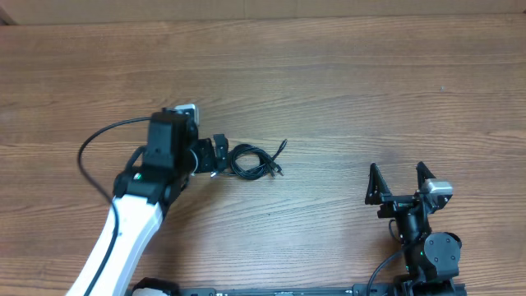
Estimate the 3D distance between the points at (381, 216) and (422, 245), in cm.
12.0
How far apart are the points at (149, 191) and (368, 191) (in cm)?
42.2
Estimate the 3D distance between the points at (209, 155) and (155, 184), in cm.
17.3
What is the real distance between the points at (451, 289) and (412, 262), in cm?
7.2
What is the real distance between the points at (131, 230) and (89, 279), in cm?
7.4
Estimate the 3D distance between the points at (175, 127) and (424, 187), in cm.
50.3
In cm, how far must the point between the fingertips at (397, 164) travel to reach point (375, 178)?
5.6
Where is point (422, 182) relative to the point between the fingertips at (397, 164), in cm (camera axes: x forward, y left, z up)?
0.5, -5.3, -3.8
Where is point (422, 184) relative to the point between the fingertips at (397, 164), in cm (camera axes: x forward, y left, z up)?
0.5, -5.3, -4.1
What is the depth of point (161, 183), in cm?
53.5
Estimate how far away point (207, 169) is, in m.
0.702
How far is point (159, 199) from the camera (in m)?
0.520
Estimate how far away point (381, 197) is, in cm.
67.6
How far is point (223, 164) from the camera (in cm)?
71.4
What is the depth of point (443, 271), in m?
0.573
